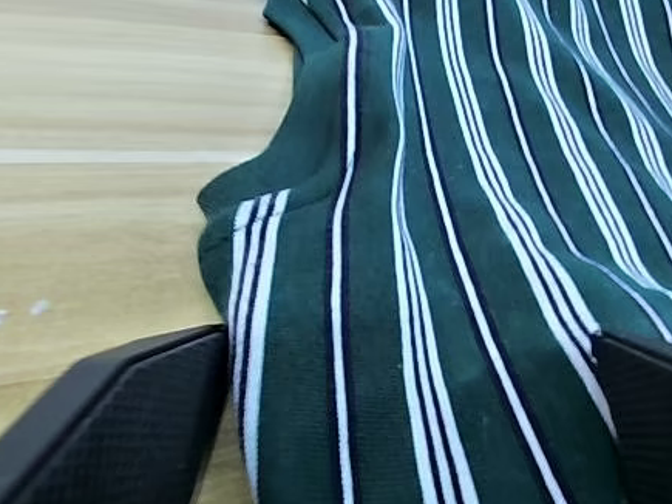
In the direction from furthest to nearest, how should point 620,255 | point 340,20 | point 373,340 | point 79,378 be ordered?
point 340,20 → point 620,255 → point 373,340 → point 79,378

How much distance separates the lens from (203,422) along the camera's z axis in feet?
0.281

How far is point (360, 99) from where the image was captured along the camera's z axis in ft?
0.499

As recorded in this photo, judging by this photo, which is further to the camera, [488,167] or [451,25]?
[451,25]

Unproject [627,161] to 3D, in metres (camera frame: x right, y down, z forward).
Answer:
(0.114, -0.036, 0.174)

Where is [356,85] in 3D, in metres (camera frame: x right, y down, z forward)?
(0.007, -0.053, 0.156)

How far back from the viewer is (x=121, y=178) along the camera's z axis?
0.434ft

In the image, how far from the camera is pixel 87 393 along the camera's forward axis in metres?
0.065

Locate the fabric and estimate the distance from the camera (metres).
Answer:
(479, 263), 0.111 metres

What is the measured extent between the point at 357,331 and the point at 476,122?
0.104 m

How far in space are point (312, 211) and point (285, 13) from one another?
108 millimetres

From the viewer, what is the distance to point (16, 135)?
136mm

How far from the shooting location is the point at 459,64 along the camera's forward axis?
19.2 cm

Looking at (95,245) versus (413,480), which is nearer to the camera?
(413,480)

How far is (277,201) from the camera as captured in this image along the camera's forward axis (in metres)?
0.128

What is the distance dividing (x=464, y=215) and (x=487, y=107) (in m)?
0.076

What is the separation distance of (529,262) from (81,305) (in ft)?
0.338

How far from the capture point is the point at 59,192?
12.6 centimetres
